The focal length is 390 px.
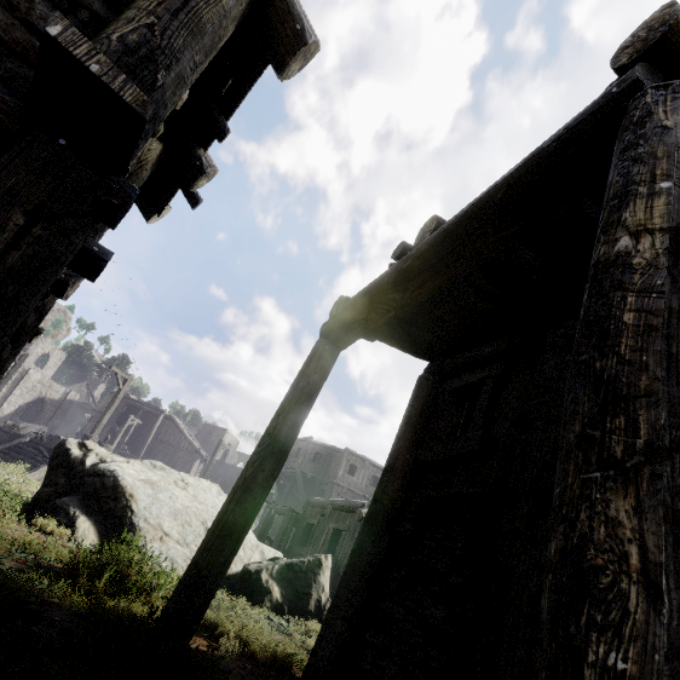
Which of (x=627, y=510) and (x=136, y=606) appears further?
(x=136, y=606)

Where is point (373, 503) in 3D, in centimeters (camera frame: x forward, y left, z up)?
(568, -49, -246)

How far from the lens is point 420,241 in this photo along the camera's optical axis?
459cm

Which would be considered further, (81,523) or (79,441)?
(79,441)

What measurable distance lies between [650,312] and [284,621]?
9189 mm

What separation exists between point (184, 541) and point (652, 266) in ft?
32.8

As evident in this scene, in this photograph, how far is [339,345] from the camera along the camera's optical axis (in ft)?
19.4

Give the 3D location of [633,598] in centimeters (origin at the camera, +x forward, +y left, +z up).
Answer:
(92, -70, -62)

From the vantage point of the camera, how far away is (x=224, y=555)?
4493 millimetres

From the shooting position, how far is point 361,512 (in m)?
13.2

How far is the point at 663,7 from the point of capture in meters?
2.69

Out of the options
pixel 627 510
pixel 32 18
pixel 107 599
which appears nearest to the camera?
pixel 627 510

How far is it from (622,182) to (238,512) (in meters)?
4.83

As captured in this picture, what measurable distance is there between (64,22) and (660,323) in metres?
2.75

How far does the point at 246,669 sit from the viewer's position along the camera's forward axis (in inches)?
171

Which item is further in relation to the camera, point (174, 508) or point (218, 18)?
point (174, 508)

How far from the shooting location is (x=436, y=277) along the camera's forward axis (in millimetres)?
4123

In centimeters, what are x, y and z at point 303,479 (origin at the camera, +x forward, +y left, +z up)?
(3319, 328, -1229)

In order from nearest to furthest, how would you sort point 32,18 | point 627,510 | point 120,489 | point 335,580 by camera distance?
point 627,510, point 32,18, point 120,489, point 335,580

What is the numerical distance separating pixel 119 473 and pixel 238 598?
12.7ft

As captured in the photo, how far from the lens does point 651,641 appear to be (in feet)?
2.81

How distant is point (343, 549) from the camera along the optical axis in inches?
510

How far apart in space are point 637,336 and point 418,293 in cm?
311
